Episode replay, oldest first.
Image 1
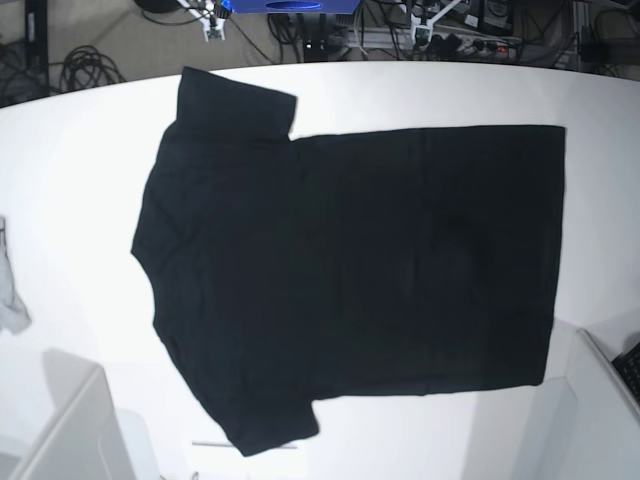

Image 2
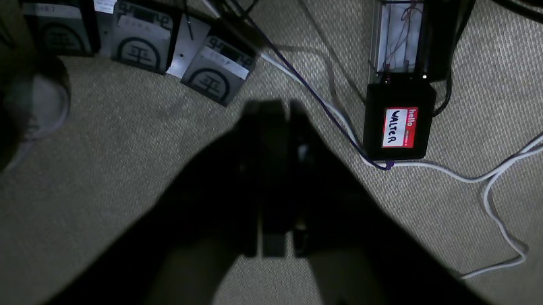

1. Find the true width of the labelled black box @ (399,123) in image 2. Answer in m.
0.099m
